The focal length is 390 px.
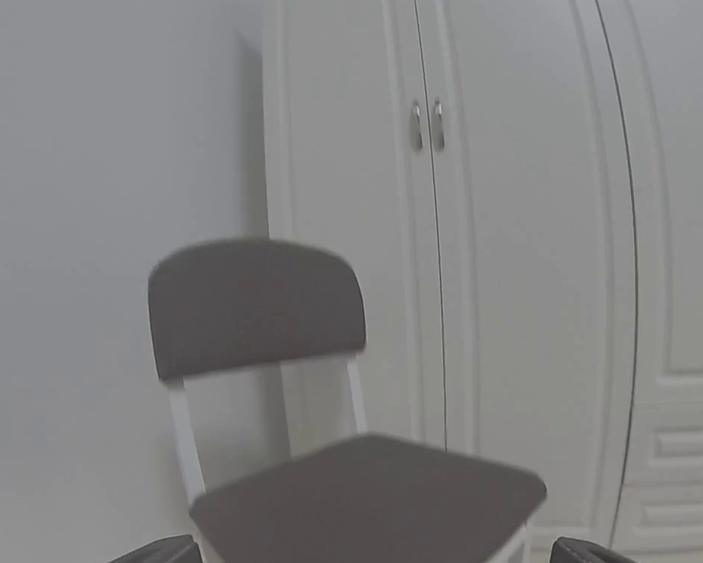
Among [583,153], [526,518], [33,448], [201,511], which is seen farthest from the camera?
[583,153]

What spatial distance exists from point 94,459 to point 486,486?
714mm

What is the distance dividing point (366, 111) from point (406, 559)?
0.845 m

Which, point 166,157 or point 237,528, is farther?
point 166,157

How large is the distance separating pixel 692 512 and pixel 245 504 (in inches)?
37.33

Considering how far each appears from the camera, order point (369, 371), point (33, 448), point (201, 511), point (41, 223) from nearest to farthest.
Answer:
point (201, 511) → point (33, 448) → point (41, 223) → point (369, 371)

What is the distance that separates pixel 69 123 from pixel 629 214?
1115mm

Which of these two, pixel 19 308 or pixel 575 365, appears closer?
pixel 19 308

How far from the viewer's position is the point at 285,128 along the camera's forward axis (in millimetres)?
925

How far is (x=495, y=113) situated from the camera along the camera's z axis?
2.487ft

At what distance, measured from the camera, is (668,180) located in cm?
63.7

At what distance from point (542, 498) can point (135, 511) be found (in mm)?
793

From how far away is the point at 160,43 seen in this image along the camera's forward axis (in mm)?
906

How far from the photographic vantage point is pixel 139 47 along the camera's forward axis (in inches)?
33.11

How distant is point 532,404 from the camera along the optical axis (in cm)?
72.9

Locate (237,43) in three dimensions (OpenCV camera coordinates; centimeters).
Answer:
(-38.3, -81.3, 121.8)

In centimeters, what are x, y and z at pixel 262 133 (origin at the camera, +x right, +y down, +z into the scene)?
(-30.6, -52.0, 132.7)

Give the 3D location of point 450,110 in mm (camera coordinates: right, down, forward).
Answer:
(203, -364, 789)

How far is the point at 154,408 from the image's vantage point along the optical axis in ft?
2.592

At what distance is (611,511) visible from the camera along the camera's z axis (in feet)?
2.150

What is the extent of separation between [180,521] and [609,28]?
1.477m

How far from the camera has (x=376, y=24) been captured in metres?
0.845

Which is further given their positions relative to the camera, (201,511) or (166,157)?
(166,157)
